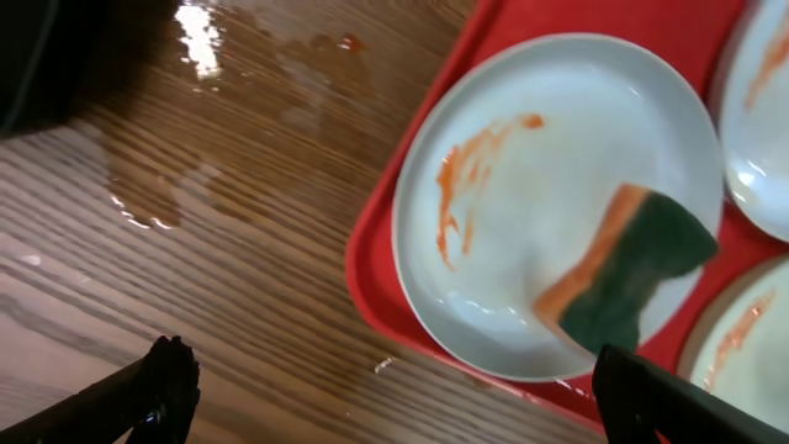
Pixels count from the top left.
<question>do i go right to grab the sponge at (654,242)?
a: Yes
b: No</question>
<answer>a</answer>
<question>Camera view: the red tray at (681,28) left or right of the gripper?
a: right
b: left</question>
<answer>a</answer>
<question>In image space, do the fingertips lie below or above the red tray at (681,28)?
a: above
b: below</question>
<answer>b</answer>
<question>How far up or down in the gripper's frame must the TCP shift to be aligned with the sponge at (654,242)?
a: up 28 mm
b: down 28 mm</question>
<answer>b</answer>
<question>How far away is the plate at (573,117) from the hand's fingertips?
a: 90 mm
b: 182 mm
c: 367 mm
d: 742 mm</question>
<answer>b</answer>
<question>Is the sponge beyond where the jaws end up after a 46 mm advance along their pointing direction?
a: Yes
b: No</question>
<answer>a</answer>
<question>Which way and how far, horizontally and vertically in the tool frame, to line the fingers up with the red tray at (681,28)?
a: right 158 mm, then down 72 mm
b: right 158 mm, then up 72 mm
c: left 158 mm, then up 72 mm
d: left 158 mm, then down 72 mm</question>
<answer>b</answer>
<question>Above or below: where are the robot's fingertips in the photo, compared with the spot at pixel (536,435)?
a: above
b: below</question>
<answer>a</answer>
